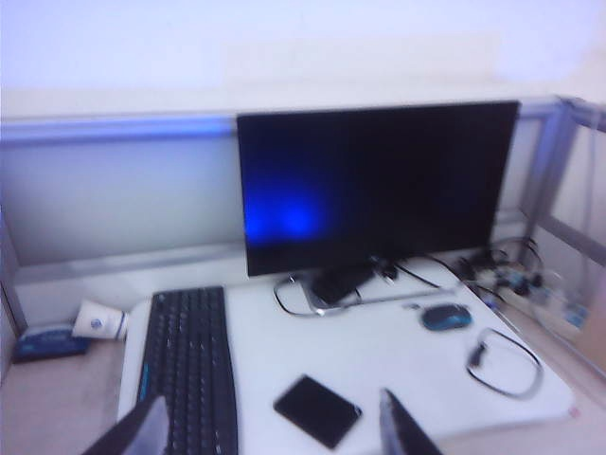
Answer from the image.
**Question:** From the camera's view, a person staring at the portable hard drive hears 'look at the mouse'. Which way do they turn, left or right?
**Answer:** right

**Question:** If I'm looking into the lens and want the mouse moved next to the portable hard drive, do I move it to my right or left?
**Answer:** right

**Question:** Turning the photo upside down by spinning it 180 degrees, on which side would the keyboard located at (189, 365) appear, left or right?
**Answer:** right

**Question:** Is a leftward sweep from the image centre the one that risks meeting the keyboard located at (189, 365)?
**Answer:** yes

